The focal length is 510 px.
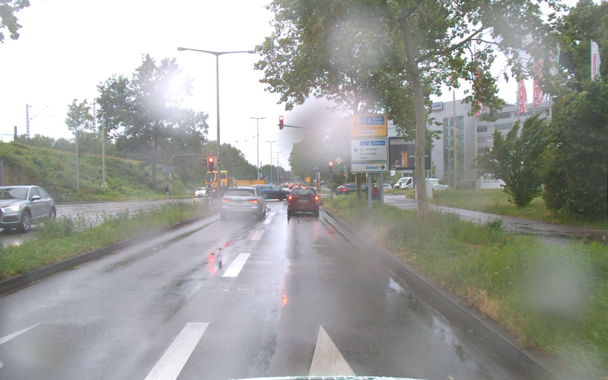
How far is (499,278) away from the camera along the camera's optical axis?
6.25 meters

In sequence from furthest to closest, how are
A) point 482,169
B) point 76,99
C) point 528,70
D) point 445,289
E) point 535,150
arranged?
point 76,99 → point 482,169 → point 535,150 → point 528,70 → point 445,289

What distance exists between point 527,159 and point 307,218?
1156 centimetres

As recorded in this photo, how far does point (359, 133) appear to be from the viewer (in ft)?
88.2

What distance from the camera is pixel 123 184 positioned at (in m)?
71.9

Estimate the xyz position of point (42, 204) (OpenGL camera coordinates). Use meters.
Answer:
(-10.29, -0.66, -19.72)

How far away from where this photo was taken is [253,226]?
22190 mm

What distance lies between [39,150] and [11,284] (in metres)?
61.5

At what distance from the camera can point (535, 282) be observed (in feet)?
19.7

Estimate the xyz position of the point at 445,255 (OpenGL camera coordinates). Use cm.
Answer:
(264, -126, -991)

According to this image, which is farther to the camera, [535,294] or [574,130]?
[574,130]

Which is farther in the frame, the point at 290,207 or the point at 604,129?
the point at 290,207

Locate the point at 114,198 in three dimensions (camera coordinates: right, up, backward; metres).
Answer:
(-21.82, -1.22, -57.47)

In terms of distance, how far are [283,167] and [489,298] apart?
21.5m

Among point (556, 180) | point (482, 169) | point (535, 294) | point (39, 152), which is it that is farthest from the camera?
point (39, 152)

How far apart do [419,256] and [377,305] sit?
689 inches

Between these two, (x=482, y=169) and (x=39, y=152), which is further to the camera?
(x=39, y=152)

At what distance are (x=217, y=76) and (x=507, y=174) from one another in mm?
19673

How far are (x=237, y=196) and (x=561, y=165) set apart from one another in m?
13.4

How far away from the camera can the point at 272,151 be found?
27.0 m

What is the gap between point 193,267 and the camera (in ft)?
30.9

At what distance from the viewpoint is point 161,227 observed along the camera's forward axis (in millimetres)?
16121

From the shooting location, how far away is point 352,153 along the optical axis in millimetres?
26912
